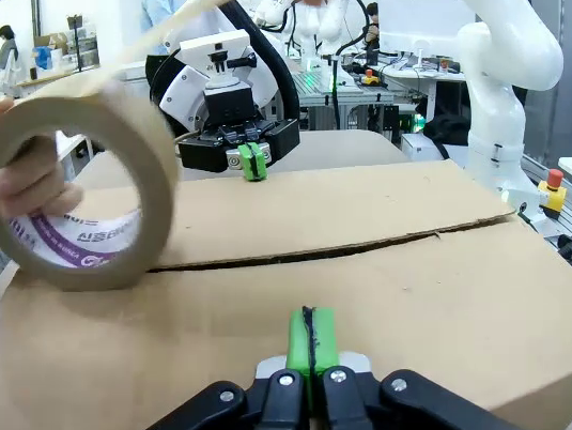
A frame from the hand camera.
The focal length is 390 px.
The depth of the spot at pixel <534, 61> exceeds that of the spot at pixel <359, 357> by 14.4 inches.
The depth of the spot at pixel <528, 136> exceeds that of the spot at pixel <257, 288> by 117.9 inches.
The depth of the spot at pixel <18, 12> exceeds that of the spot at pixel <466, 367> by 146.9 inches.
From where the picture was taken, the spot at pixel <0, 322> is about 6.8 inches away.
